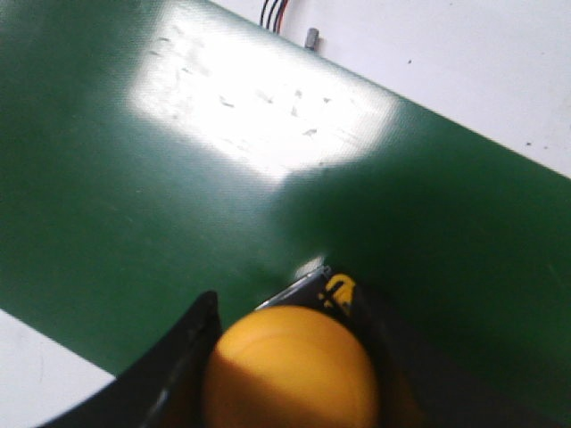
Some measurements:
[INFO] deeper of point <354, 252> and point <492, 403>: Point <354, 252>
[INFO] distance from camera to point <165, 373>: 0.076 metres
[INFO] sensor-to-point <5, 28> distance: 0.180 metres
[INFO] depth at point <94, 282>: 0.178 metres
